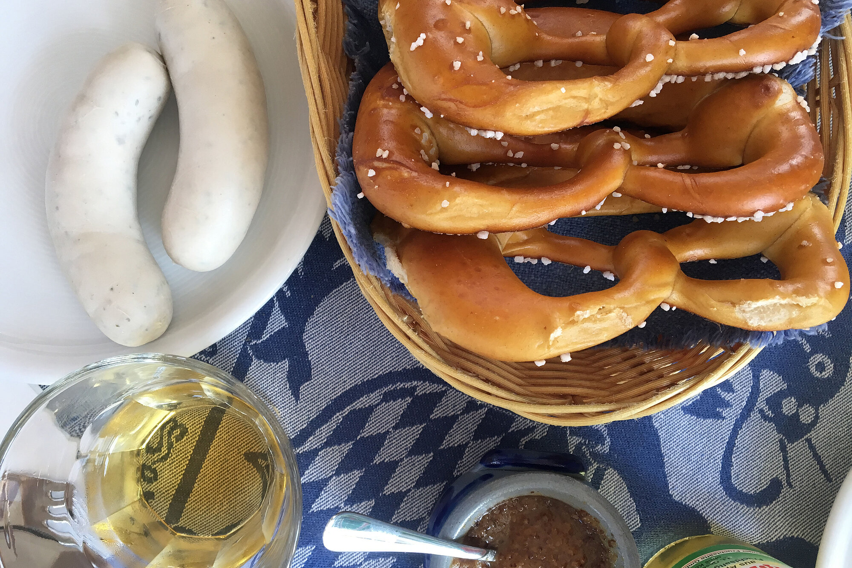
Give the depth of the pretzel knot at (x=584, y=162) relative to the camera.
23.4 cm
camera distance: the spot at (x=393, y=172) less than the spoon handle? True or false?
true
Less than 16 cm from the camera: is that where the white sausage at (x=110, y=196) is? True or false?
false
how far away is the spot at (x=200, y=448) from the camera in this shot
30.5 cm
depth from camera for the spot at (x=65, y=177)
28.0 cm
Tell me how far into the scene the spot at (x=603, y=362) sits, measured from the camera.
28.7 cm
